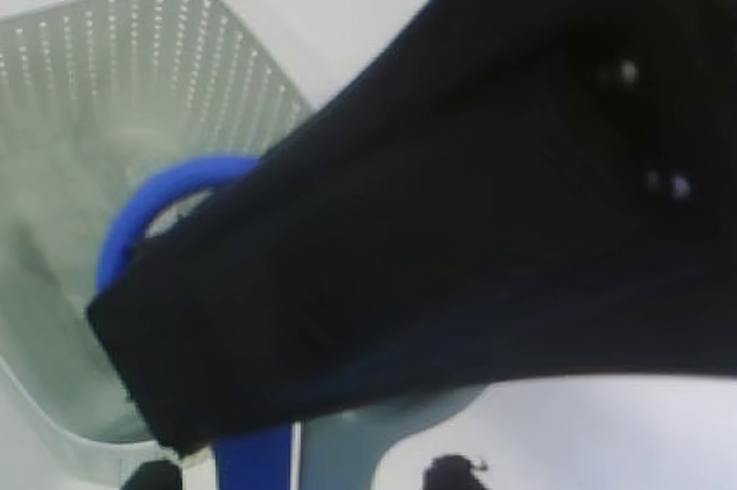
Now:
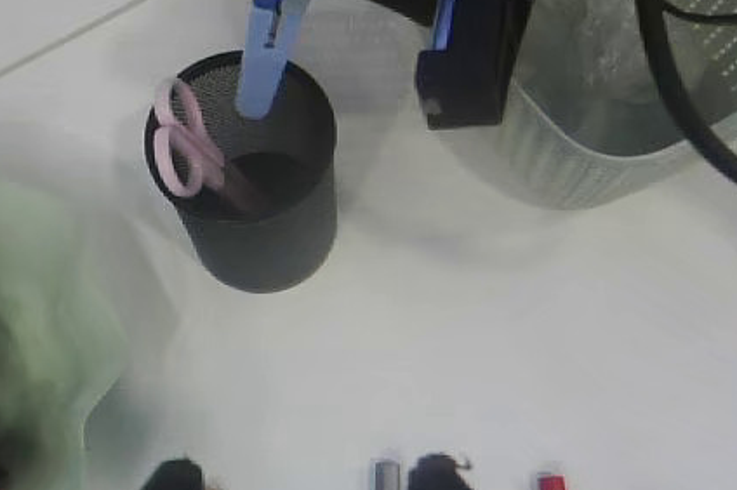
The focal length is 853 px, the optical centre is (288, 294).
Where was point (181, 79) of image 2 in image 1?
out of view
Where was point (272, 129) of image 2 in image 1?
out of view
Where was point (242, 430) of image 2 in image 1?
out of view
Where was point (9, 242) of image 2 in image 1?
out of view
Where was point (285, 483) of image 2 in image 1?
out of view
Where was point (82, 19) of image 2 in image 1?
out of view
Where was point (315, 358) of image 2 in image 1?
out of view
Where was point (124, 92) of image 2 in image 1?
out of view
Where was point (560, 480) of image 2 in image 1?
out of view
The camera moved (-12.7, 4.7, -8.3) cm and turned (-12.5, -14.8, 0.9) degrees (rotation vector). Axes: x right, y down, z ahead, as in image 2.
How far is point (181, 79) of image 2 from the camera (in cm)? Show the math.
Same point in image 1: out of view, so can't triangulate
Depth ≈ 38.7 cm
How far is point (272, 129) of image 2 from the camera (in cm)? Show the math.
Same point in image 1: out of view, so can't triangulate
Depth ≈ 43.2 cm
